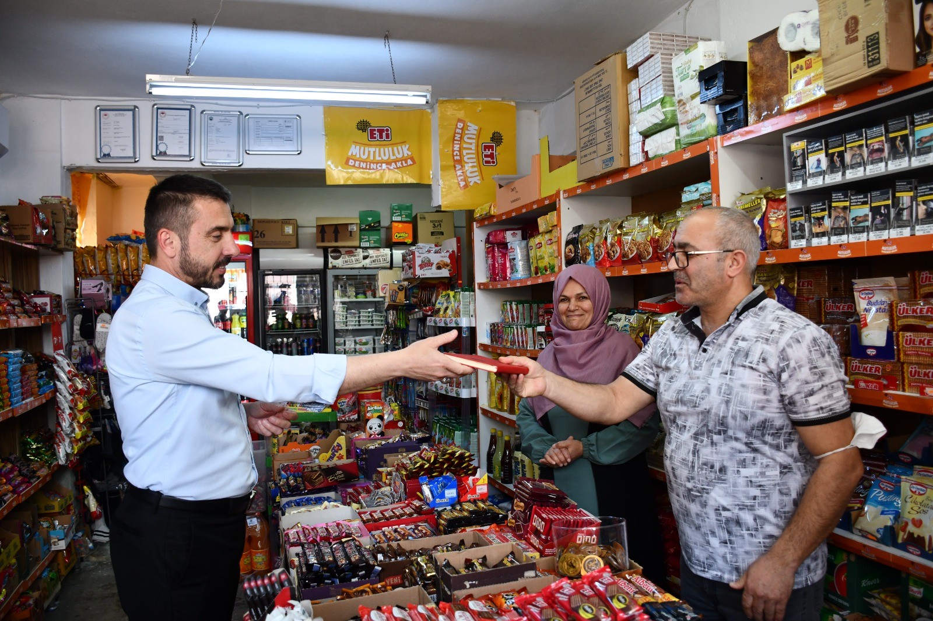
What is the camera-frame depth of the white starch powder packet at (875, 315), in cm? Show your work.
Edges: (874, 277), (880, 346)
True size parallel to the image plane ≈ 24.9 cm
Size in pixels = √((880 − 874)² + (346 − 277)²) = 69 px
Focal length ≈ 640 px
Depth = focal length × true size / size in pixels = 640 × 24.9 / 69 = 231.0 cm
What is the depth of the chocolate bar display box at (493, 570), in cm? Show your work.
Edges: (438, 577), (535, 562)
True size parallel to the image plane ≈ 29.7 cm
Size in pixels = √((535 − 438)² + (577 − 562)²) = 98 px
Depth = focal length × true size / size in pixels = 640 × 29.7 / 98 = 194.0 cm
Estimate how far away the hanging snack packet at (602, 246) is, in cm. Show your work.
Edges: (601, 220), (600, 267)
True size parallel to the image plane ≈ 28.0 cm
Size in pixels = √((601 − 600)² + (267 − 220)²) = 47 px
Depth = focal length × true size / size in pixels = 640 × 28.0 / 47 = 381.3 cm
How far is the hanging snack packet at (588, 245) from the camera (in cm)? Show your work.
Edges: (587, 224), (587, 264)
True size parallel to the image plane ≈ 25.0 cm
Size in pixels = 264 − 224 = 40 px
Depth = focal length × true size / size in pixels = 640 × 25.0 / 40 = 400.0 cm
